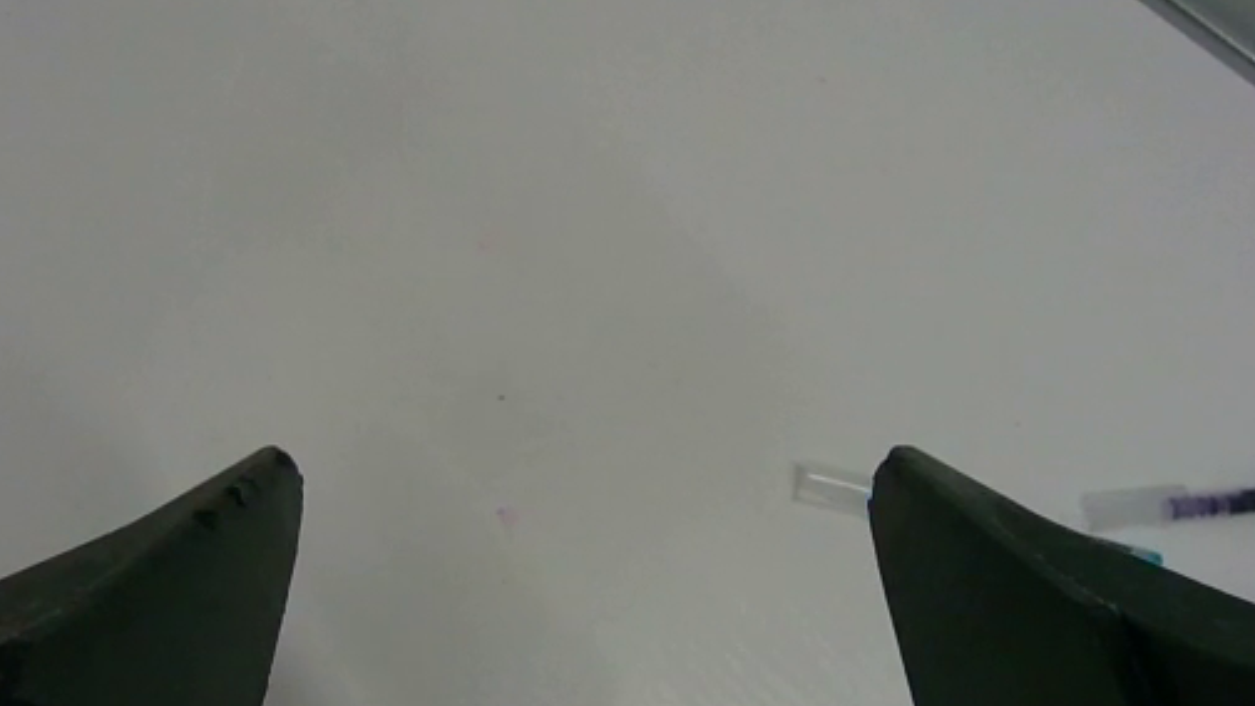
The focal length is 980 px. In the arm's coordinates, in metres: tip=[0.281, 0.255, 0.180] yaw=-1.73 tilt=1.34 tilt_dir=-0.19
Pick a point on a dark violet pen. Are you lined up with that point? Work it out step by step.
Dark violet pen: at (1164, 503)
Going straight down, the gripper lands at: (513, 676)
Gap right in the picture ≈ 0.253 m
Gap up in the picture ≈ 0.067 m
Picture right, in the arm's axes = (cos(yaw), sin(yaw)) = (cos(-1.73), sin(-1.73)) = (-0.159, -0.987)
Picture up, in the arm's axes = (-sin(yaw), cos(yaw)) = (0.987, -0.159)
Move = gap right × picture right + gap up × picture up = 0.253 × (-0.159, -0.987) + 0.067 × (0.987, -0.159) = (0.026, -0.260) m
Target = tip + move = (0.281, 0.255) + (0.026, -0.260) = (0.307, -0.005) m
Length of the move = √(0.026² + (-0.260)²) = 0.261 m
Lined up (within 0.02 m)? 0.261 ≥ 0.02, so no
